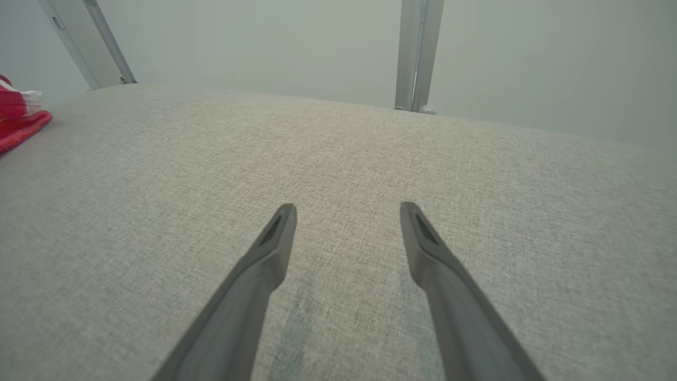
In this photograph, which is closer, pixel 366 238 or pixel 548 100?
pixel 366 238

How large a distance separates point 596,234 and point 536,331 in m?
0.08

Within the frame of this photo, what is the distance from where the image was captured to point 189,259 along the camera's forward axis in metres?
0.14

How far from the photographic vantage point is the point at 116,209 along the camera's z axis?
174mm

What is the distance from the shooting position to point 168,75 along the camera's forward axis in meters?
0.77

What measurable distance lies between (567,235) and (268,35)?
618mm

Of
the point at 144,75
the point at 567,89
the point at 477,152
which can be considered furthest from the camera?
the point at 144,75

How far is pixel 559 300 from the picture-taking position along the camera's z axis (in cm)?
11.1

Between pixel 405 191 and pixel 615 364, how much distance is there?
0.385 feet

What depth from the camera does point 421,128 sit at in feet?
0.76

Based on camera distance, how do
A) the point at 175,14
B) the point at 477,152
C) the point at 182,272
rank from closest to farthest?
the point at 182,272 < the point at 477,152 < the point at 175,14

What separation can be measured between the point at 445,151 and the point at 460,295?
15.4 cm

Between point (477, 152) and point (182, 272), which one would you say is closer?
point (182, 272)

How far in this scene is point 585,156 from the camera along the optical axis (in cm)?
19.0

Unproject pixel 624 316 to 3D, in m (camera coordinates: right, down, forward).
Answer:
(0.122, 0.054, 0.103)

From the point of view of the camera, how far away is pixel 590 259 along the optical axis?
0.12 metres

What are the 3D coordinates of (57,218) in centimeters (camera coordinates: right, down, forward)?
(-19.4, 2.1, 17.3)

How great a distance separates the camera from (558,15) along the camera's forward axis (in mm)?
353

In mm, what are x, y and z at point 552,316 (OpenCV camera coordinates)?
(91, 54, 106)

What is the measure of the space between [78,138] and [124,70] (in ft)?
2.54

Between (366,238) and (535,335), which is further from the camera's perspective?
(366,238)

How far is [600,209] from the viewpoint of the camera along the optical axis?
0.488 ft

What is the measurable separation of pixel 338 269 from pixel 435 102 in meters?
0.46
